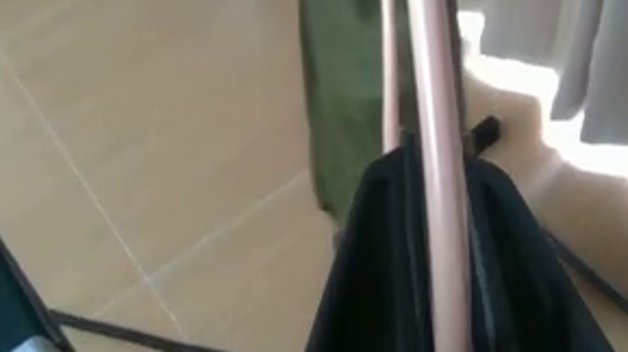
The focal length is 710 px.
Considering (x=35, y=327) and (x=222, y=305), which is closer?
(x=35, y=327)

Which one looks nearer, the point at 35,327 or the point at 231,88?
the point at 35,327

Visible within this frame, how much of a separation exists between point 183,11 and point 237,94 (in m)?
0.295

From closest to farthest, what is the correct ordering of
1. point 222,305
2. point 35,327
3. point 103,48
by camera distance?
point 35,327, point 222,305, point 103,48

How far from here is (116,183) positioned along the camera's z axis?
144.9 cm

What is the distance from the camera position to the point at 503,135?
4.026 feet

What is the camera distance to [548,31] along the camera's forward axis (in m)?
1.087

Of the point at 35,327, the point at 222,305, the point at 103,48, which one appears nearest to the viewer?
the point at 35,327

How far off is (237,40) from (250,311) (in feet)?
2.047

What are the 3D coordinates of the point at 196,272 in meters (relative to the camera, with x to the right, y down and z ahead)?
(-0.205, 0.175, 1.295)

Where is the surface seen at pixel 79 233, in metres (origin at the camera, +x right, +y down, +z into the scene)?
(-0.444, 0.112, 1.407)

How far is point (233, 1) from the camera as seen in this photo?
163.0 centimetres

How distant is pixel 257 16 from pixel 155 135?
349 mm

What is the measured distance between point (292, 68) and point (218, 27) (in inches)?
8.76

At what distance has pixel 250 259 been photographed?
1.280 m

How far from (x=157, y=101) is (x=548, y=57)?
81.0cm

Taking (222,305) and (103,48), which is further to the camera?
(103,48)

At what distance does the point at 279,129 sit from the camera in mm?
1407

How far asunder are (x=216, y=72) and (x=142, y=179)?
0.274m

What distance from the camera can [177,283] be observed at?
1295mm

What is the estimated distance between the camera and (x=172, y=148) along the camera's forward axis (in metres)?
1.458

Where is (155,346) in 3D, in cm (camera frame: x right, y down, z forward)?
(-26.7, 29.3, 123.5)

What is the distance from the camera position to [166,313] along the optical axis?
1.267 metres
